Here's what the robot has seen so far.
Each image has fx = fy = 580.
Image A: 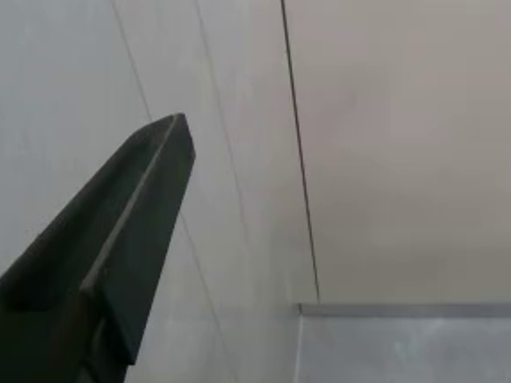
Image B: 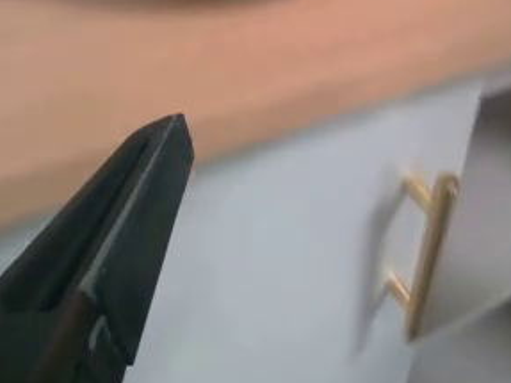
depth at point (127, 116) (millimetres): 169
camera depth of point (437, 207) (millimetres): 260
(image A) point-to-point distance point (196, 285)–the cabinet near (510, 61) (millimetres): 308
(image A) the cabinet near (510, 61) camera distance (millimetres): 457
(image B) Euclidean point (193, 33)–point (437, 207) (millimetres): 135
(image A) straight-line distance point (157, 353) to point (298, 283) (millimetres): 407
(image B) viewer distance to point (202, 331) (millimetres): 286
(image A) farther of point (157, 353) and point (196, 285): point (196, 285)
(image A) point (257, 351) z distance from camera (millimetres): 583
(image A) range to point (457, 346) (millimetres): 787
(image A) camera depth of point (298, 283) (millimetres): 741
